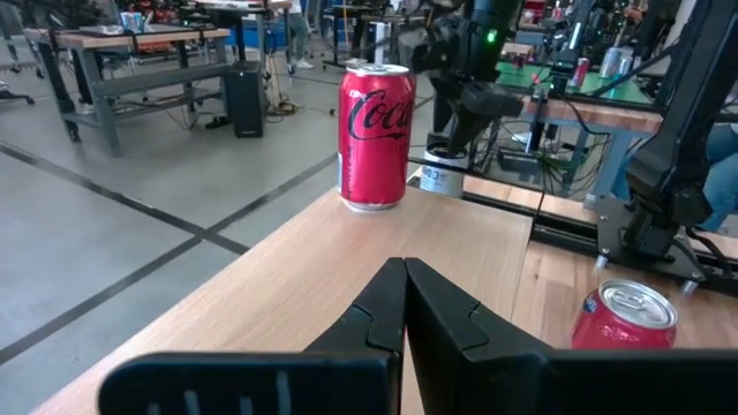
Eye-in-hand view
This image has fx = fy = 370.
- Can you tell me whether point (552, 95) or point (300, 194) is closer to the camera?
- point (552, 95)
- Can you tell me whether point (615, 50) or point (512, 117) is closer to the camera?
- point (512, 117)
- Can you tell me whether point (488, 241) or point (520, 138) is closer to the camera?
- point (488, 241)
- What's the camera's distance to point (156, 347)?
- 0.21 meters
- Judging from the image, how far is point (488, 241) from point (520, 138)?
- 2.51 meters
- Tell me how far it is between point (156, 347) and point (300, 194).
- 2.31 meters
